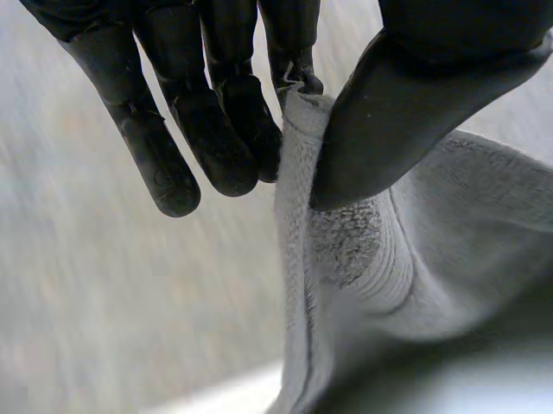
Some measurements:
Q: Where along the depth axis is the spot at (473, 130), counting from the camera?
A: About 60.5 cm from the camera.
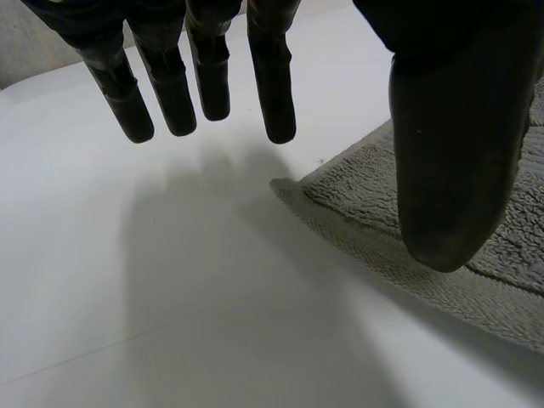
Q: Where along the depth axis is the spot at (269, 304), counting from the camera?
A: About 12.7 cm from the camera.
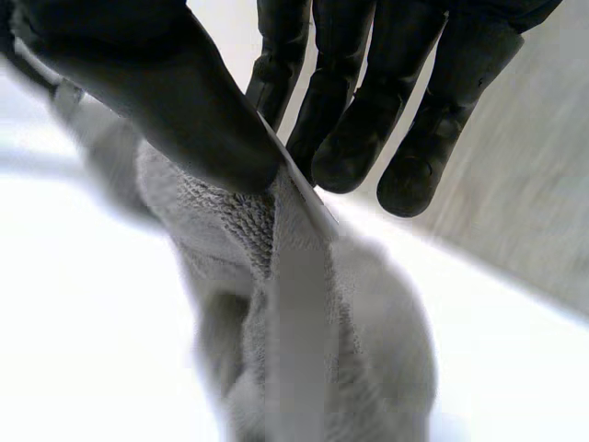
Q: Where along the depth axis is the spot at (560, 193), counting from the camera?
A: About 49.6 cm from the camera.
